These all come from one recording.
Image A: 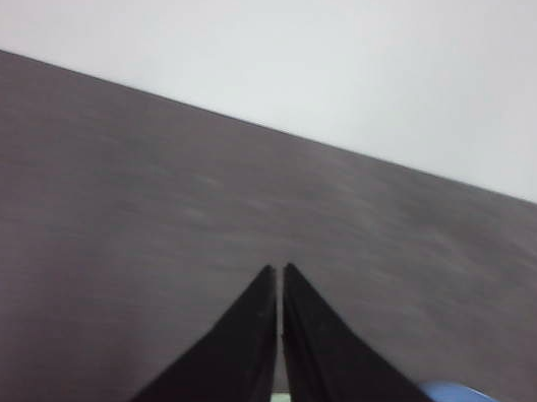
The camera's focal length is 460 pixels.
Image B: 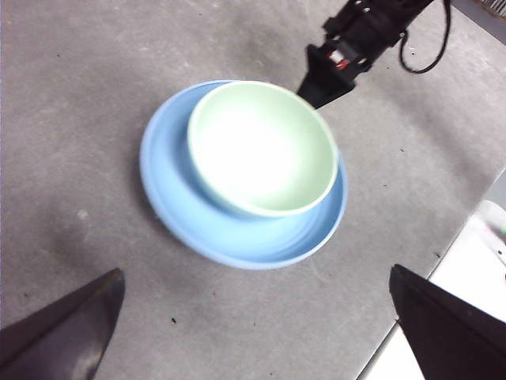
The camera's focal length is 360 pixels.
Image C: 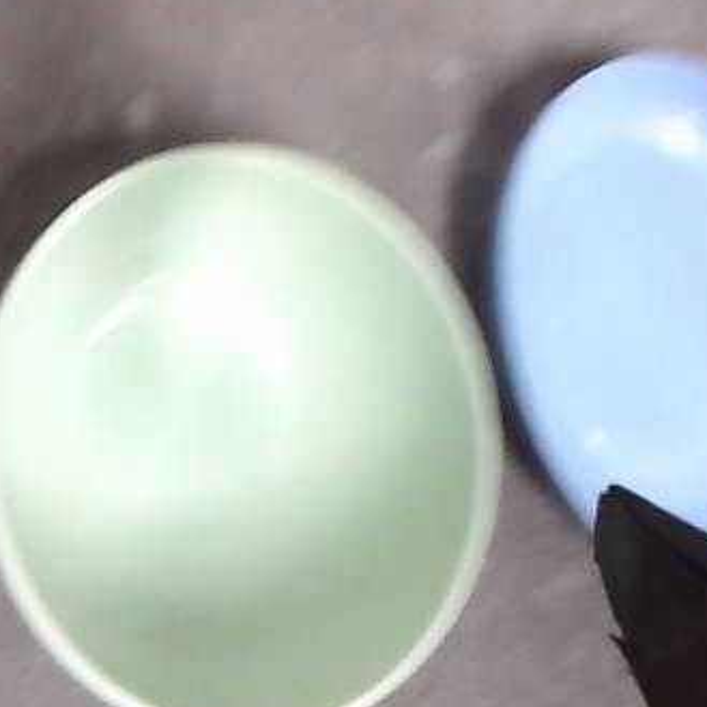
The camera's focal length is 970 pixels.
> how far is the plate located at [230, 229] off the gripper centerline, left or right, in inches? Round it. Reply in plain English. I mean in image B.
It's 1 inch to the left.
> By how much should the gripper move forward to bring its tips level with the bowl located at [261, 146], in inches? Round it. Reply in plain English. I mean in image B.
Close to 10 inches.
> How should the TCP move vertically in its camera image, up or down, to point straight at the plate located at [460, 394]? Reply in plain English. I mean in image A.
Nudge it down.
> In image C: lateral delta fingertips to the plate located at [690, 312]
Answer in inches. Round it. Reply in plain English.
Roughly 7 inches to the right for the plate located at [690, 312].
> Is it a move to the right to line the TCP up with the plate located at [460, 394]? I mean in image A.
yes
